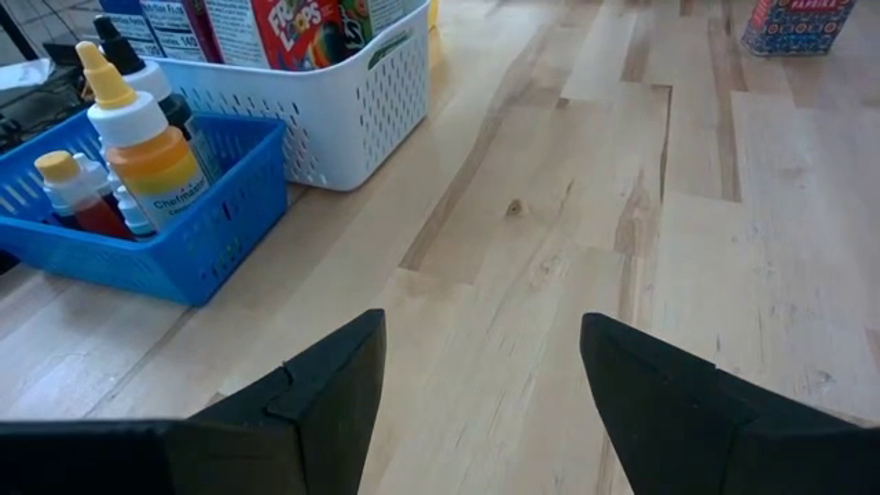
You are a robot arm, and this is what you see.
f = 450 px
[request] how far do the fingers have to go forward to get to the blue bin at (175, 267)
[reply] 3.7in
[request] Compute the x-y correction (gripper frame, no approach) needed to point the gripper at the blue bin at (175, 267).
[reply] Left by 5.3in / down by 0.9in
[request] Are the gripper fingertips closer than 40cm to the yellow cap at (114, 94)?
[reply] Yes
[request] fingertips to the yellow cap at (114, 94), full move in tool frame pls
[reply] Left by 6.0in / up by 2.1in / forward by 4.1in
